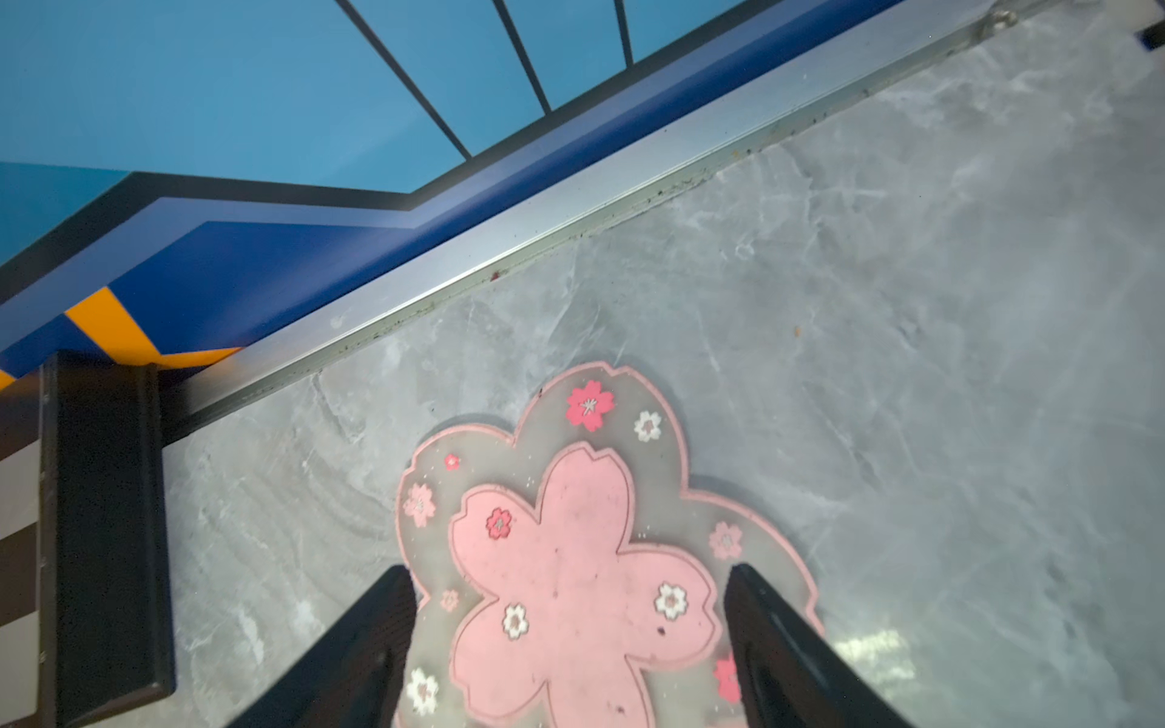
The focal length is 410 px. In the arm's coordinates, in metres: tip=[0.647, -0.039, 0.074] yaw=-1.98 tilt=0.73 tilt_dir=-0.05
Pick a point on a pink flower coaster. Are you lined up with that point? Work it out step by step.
Pink flower coaster: pixel (568, 568)
Spot straight below the gripper: (609, 536)
Offset right in the image: about -0.016 m
Offset up in the image: about -0.011 m
Image right, in the arm's axes = (cos(yaw), sin(yaw)) = (cos(-1.98), sin(-1.98)) = (-0.398, -0.917)
Image up, in the arm's axes = (-sin(yaw), cos(yaw)) = (0.917, -0.398)
Move = offset right * image right + offset up * image up = -0.016 * (-0.398, -0.917) + (-0.011) * (0.917, -0.398) = (-0.004, 0.019) m
New position = tip + move = (0.647, -0.039) + (-0.004, 0.019) = (0.643, -0.020) m
Distance to move = sqrt((-0.004)^2 + 0.019^2) = 0.019 m
Lined up (within 0.02 m)? 0.019 < 0.02, so yes
